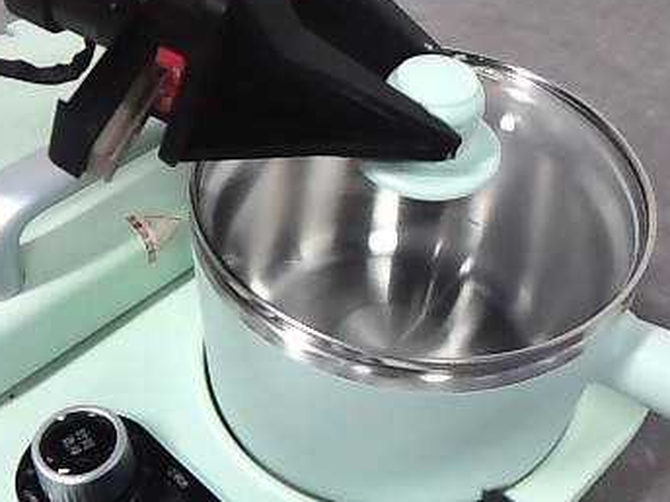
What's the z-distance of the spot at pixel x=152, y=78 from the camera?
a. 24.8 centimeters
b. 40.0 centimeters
a
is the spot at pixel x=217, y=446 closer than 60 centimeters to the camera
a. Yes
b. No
a
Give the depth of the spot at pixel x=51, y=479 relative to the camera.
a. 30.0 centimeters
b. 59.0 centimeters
a
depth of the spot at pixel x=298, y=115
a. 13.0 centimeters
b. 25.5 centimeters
b
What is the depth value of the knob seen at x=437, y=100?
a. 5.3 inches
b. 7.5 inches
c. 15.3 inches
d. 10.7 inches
d
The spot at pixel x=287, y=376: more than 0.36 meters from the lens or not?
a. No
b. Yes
a
